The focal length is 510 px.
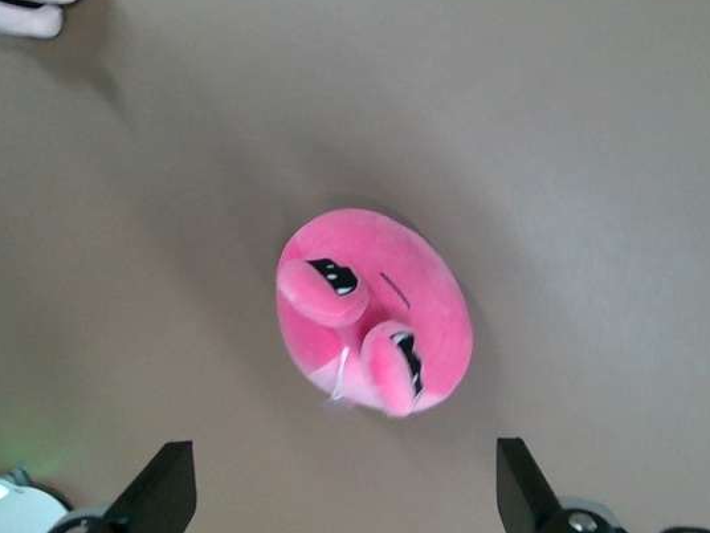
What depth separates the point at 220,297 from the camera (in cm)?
56.6

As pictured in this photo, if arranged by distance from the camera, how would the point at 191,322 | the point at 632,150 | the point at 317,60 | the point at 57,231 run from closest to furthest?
the point at 632,150 → the point at 317,60 → the point at 191,322 → the point at 57,231

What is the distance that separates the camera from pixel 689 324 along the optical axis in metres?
0.433

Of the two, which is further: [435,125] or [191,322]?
[191,322]

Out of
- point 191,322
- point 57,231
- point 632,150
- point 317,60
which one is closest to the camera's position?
point 632,150

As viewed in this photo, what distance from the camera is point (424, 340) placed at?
389 mm

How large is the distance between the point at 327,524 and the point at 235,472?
11.7cm

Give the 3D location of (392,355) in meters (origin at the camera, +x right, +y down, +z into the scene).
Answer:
(0.025, 0.058, 0.331)

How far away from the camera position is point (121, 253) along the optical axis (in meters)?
0.599

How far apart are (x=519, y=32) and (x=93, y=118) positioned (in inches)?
18.67

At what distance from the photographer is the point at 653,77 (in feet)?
1.403

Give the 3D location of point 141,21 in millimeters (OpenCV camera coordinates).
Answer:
(-236, -271, 571)

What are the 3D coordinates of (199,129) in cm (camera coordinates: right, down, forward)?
(-16.7, -14.8, 55.9)

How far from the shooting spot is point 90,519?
0.113 metres

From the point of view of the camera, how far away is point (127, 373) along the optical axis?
1.994ft

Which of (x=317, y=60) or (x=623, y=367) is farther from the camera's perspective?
(x=317, y=60)

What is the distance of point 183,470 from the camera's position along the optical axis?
145mm

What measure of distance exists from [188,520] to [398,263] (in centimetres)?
27.7

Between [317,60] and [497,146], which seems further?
[317,60]

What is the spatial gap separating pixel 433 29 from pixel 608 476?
449 millimetres

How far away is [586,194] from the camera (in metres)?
0.451

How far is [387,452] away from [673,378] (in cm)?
27.8

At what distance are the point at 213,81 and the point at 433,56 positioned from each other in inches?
9.27
